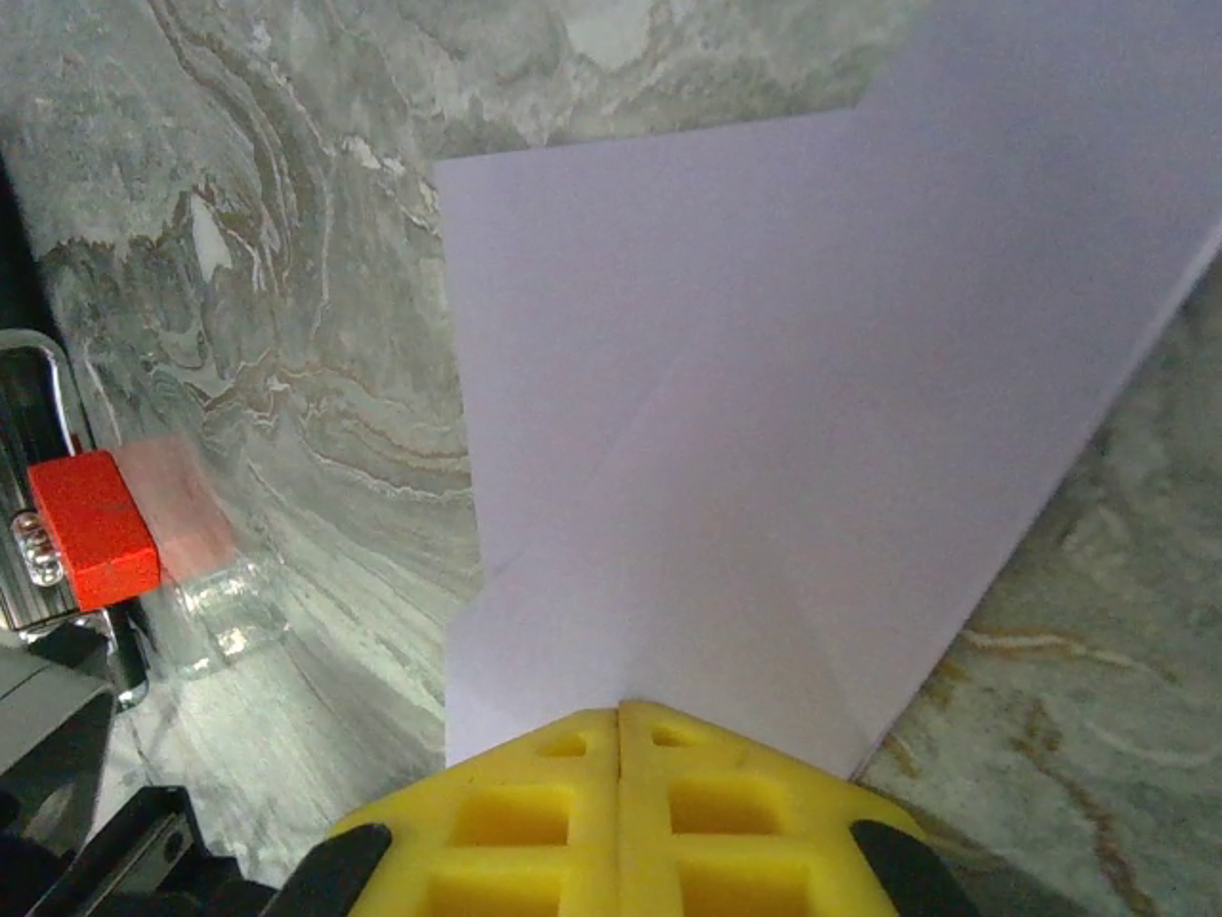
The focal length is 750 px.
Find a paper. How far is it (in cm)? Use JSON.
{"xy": [940, 300], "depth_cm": 5.3}
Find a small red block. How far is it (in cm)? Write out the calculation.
Position in the image: (86, 507)
Edge pixels: (67, 459), (126, 596)
Apparent size = √((126 − 67)² + (596 − 459)²) = 149 px
Actual size ≈ 6.4 cm
Depth = focal length × actual size / apparent size = 750 × 6.4 / 149 = 32.2 cm
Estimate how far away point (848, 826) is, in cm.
6.3
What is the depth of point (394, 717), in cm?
15.7
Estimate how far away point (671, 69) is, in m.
0.06
